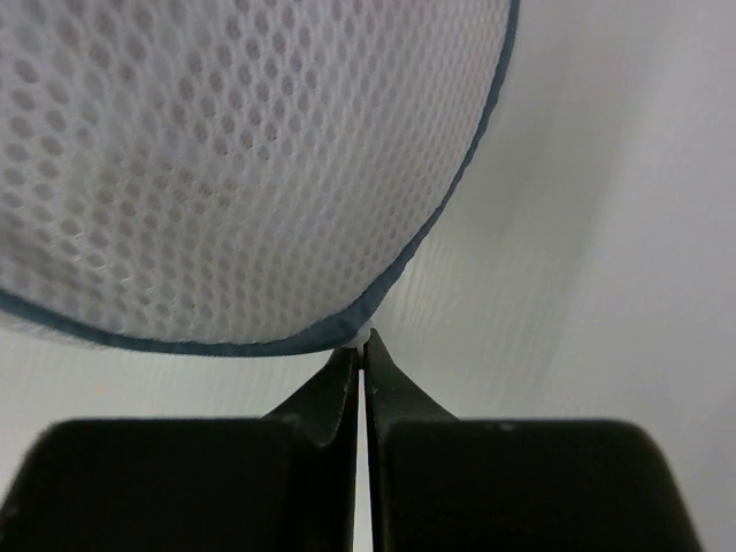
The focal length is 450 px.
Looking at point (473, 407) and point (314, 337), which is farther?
point (473, 407)

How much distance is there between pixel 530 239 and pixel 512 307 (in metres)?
0.030

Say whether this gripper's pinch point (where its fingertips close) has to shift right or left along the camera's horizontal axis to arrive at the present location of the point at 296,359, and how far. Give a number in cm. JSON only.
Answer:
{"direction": "left", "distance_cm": 2.8}

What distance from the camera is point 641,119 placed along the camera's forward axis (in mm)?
180

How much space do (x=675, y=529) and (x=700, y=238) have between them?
207mm

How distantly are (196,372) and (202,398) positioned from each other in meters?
0.012

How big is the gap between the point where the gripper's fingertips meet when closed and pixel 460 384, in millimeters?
71

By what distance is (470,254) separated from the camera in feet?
0.613

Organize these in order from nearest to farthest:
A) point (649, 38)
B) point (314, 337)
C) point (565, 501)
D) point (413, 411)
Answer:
point (565, 501)
point (413, 411)
point (314, 337)
point (649, 38)

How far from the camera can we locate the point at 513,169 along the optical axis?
0.593 ft

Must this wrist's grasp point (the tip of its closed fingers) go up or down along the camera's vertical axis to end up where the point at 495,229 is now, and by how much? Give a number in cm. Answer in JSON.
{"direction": "up", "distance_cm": 4.0}

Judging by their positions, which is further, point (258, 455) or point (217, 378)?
point (217, 378)

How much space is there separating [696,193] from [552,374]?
0.097 m

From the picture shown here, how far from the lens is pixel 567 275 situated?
19.1 cm

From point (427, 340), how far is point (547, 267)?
0.197 ft

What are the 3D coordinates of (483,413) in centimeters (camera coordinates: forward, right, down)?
(20.2, 5.3, 6.1)

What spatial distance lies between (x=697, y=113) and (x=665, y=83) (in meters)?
0.019

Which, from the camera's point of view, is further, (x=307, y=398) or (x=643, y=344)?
(x=643, y=344)

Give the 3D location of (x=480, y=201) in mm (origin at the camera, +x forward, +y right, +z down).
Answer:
(183, 46, -31)

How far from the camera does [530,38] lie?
17.1 cm

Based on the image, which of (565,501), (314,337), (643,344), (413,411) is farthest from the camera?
(643,344)

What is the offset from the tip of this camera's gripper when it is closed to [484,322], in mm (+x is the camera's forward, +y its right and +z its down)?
(44, 53, -1)

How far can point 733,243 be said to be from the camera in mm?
193

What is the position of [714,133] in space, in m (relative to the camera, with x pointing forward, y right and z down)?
(0.183, 0.143, -0.059)

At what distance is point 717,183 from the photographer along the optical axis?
0.187 metres

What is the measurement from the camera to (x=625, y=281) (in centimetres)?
19.4

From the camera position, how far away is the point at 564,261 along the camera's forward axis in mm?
190
